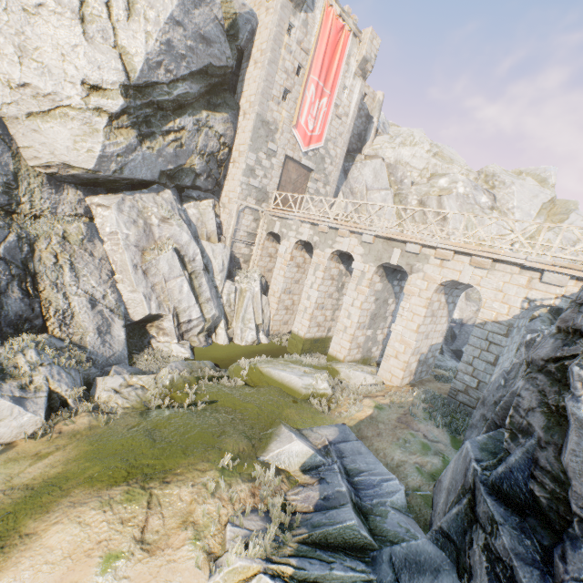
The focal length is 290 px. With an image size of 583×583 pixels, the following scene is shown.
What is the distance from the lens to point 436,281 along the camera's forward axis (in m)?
12.3

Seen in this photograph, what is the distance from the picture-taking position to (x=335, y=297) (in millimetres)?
18219

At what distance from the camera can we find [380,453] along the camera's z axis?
335 inches

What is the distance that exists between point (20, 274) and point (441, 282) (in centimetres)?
1617

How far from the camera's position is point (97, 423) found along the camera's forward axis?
27.5ft

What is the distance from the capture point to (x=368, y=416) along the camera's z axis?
34.1ft

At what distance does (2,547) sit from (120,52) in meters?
16.7

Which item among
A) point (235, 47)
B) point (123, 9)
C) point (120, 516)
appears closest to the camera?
point (120, 516)

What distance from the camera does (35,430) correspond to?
7922mm

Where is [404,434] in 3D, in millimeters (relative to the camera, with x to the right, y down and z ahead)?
(3591, 4580, 9305)

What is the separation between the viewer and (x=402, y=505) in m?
6.91

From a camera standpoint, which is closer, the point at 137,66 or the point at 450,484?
the point at 450,484

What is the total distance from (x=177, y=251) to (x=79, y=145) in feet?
19.5

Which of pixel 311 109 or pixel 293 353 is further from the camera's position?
pixel 311 109

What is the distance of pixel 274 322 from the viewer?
1958cm

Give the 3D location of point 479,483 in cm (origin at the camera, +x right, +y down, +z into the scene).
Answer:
(295, 300, 457)

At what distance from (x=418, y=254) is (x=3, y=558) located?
576 inches

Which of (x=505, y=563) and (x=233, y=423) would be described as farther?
(x=233, y=423)

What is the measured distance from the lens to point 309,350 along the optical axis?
18.1 metres

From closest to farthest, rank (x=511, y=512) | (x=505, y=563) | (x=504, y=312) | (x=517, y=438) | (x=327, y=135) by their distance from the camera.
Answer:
(x=505, y=563)
(x=511, y=512)
(x=517, y=438)
(x=504, y=312)
(x=327, y=135)

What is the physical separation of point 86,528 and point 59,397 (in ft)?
16.5

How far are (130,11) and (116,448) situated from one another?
1721 centimetres

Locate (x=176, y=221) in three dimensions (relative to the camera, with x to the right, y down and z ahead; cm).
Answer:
(-615, -372, 1556)
